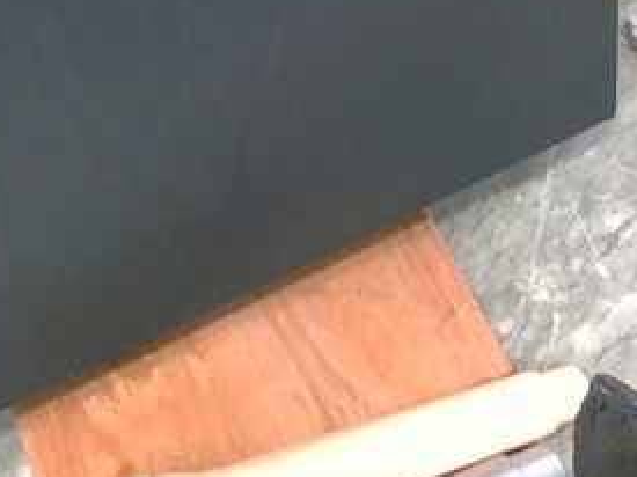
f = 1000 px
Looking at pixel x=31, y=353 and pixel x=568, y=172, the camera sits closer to pixel x=31, y=353.
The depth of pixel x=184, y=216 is 42.3 cm.
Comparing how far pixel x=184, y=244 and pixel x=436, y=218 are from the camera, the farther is pixel x=436, y=218.
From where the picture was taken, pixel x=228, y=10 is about 38.3 cm away.
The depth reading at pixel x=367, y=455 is 42.4 cm.
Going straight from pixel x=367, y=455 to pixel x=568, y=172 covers 20.5 cm.
